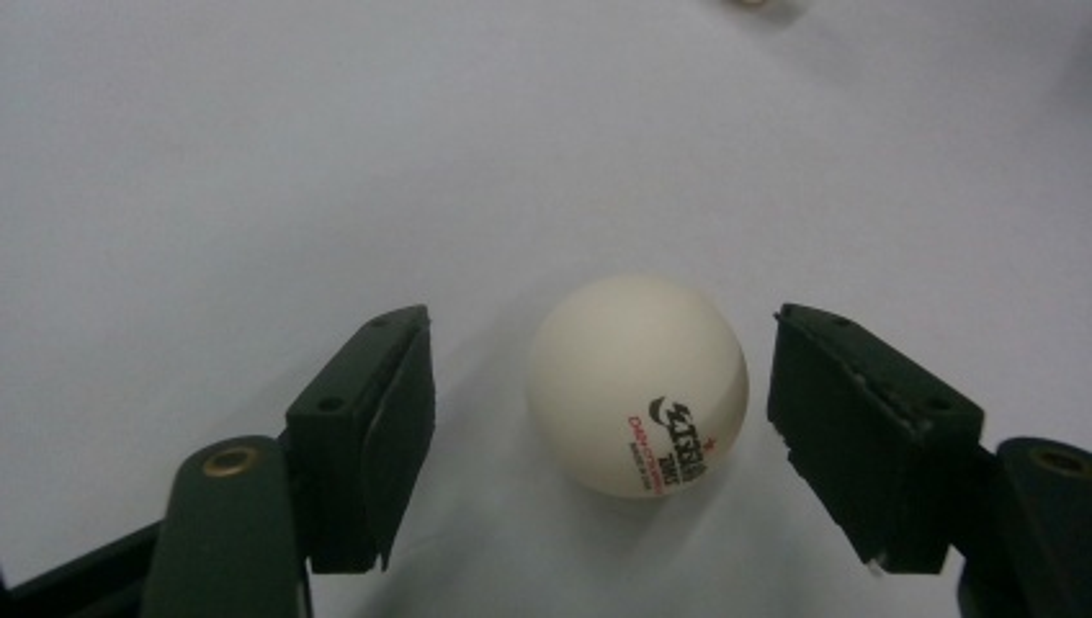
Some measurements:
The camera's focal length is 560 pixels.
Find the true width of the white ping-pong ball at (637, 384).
My estimate is 3.1 cm.
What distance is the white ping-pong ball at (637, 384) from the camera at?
Looks like 7.4 cm.
